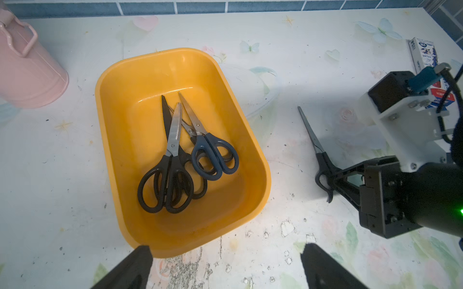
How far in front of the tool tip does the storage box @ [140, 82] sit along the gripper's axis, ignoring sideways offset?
Around 207 mm to go.
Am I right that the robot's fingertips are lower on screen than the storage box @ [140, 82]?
Yes.
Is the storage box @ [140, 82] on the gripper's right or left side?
Left, that's it.
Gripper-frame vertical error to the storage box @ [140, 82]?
Go 64 mm up.
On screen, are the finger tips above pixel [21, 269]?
Yes.
